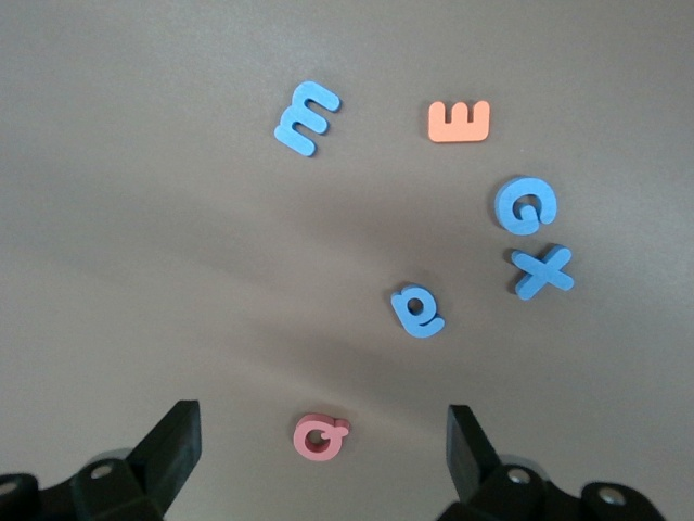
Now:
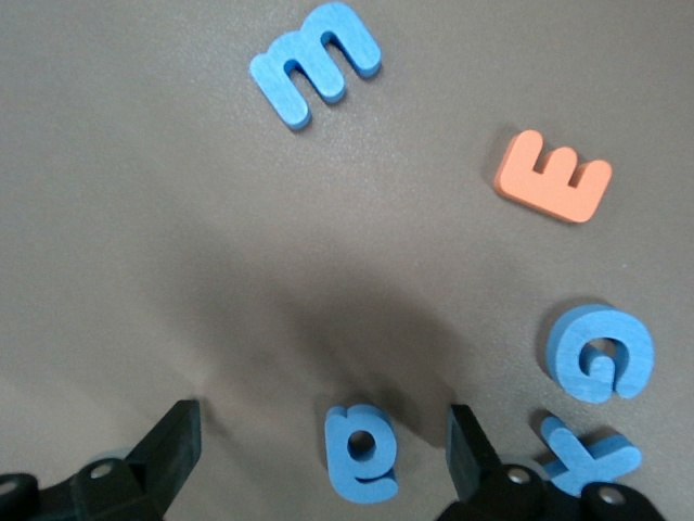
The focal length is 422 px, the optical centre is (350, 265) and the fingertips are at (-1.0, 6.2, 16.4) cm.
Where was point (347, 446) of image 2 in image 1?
[408, 309]
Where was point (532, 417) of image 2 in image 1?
[505, 255]
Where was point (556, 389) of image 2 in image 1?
[510, 234]
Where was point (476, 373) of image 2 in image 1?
[464, 244]
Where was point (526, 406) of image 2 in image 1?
[499, 250]
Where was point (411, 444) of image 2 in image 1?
[444, 296]
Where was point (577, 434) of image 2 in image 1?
[534, 254]
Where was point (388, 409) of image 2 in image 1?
[423, 283]
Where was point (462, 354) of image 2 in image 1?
[452, 236]
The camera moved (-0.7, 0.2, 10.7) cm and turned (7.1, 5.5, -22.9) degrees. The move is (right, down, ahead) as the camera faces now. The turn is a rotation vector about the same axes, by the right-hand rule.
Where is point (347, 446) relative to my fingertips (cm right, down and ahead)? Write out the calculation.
Same point in image 1: (408, 309)
Lens distortion: small
With the camera's turn undone = (408, 309) rotated by (-7.1, -5.5, 22.9) degrees = (337, 373)
Shift in y = 373 − 446 = -73 px
Pixels from centre = 373 − 265 = 108 px
Depth = (focal length × move down − pixels from centre × move ahead) / shift = (422 × 0.2 − 108 × 10.7) / (-73) = (84.4 − 1155.6) / (-73) = -1071.2 / (-73) = 14.7 cm
Right of the camera = (x − centre x) × depth / focal length = (347 − 350) × 14.7 / 422 = -0.1 cm
Down from the camera = (y − centre y) × depth / focal length = (446 − 265) × 14.7 / 422 = 6.3 cm
Offset = (right, down, depth) − fingertips = (-0.1, 6.3, 14.7) − (-1.0, 6.2, 16.4) = (0.9, 0.1, -1.7) cm
Would closing now pinch that exact spot? yes
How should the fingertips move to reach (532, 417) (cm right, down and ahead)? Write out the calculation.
Same point in image 1: (505, 255)
Lens distortion: small
With the camera's turn undone = (505, 255) rotated by (-7.1, -5.5, 22.9) degrees = (445, 358)
Shift in x = 445 − 532 = -87 px
Pixels from centre = 445 − 350 = 95 px
Depth = (focal length × move right − pixels from centre × move ahead) / shift = (422 × (-0.7) − 95 × 10.7) / (-87) = (-295.4 − 1016.5) / (-87) = -1311.9 / (-87) = 15.1 cm
Right of the camera = (x − centre x) × depth / focal length = (532 − 350) × 15.1 / 422 = 6.5 cm
Down from the camera = (y − centre y) × depth / focal length = (417 − 265) × 15.1 / 422 = 5.4 cm
Offset = (right, down, depth) − fingertips = (6.5, 5.4, 15.1) − (-1.0, 6.2, 16.4) = (7.5, -0.8, -1.3) cm
Would closing now pinch that exact spot? no
